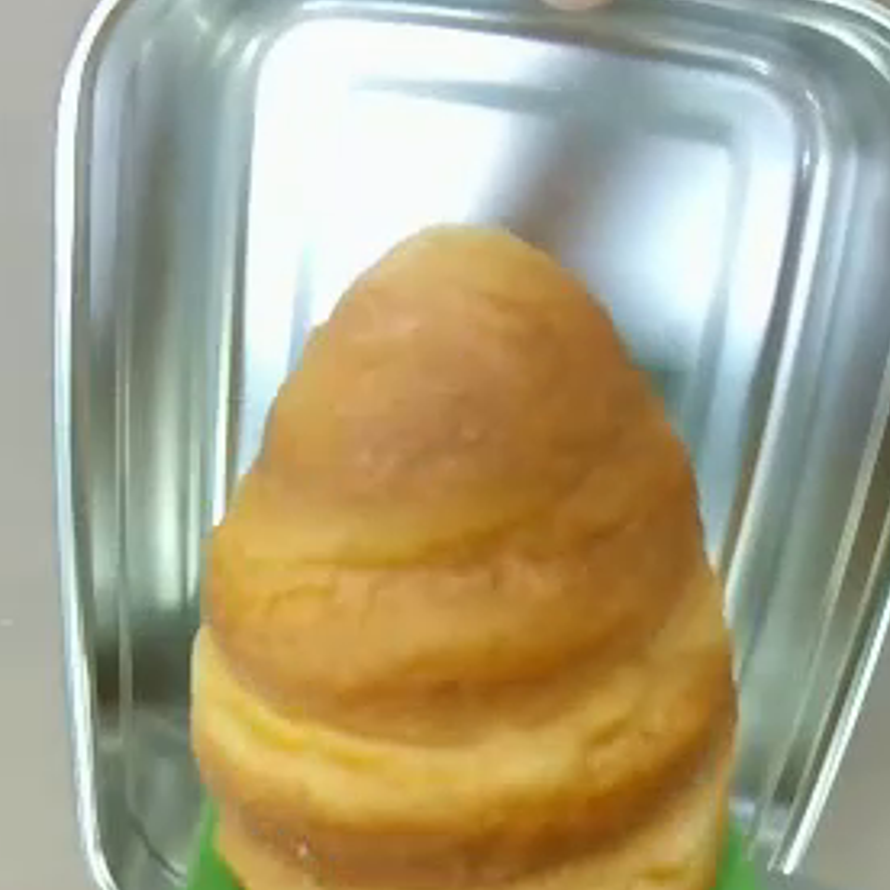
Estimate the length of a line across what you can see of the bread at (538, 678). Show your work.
Physical size ≈ 5.3 cm
Edge pixels: (191, 678), (733, 678)
Apparent size = 733 - 191 = 542 px
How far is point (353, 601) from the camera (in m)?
0.095
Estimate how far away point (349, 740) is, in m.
0.098
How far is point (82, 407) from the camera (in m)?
0.171
